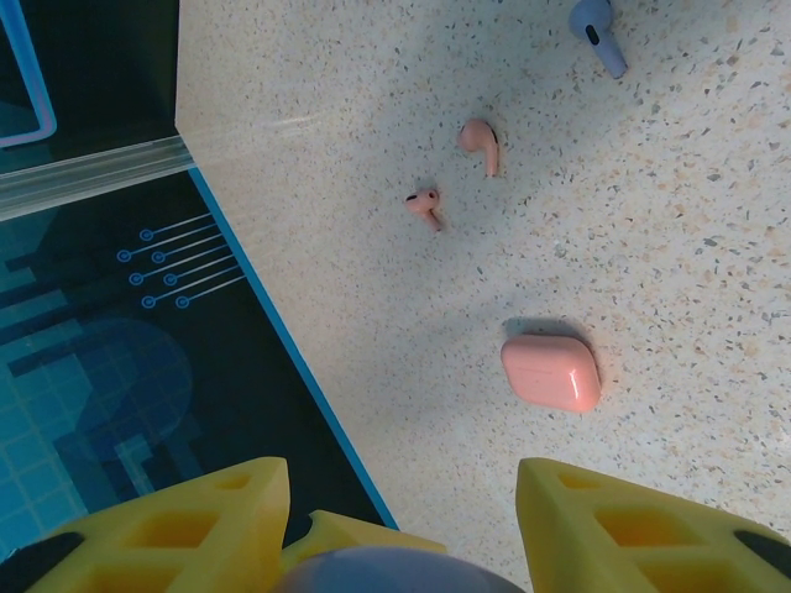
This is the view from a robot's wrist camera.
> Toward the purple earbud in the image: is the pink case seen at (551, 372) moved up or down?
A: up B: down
A
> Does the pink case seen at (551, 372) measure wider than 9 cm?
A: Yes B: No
B
